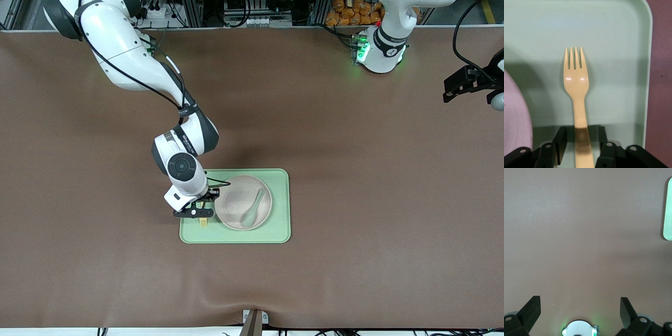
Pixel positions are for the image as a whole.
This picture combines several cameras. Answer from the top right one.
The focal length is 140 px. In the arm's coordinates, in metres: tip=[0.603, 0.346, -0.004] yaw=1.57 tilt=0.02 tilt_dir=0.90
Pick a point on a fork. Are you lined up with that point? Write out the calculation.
Fork: at (576, 91)
Spot straight below the gripper: (582, 133)
Error right in the picture ≈ -0.005 m
Error up in the picture ≈ 0.054 m
Picture right, in the arm's axes = (cos(yaw), sin(yaw)) = (cos(1.57), sin(1.57)) = (0.001, 1.000)
Picture up, in the arm's axes = (-sin(yaw), cos(yaw)) = (-1.000, 0.001)
Move = error right × picture right + error up × picture up = -0.005 × (0.001, 1.000) + 0.054 × (-1.000, 0.001) = (-0.054, -0.005) m
New position = tip + move = (0.603, 0.346) + (-0.054, -0.005) = (0.549, 0.341) m
Length of the move = √((-0.054)² + (-0.005)²) = 0.054 m
Lined up (within 0.02 m)? 0.054 ≥ 0.02, so no
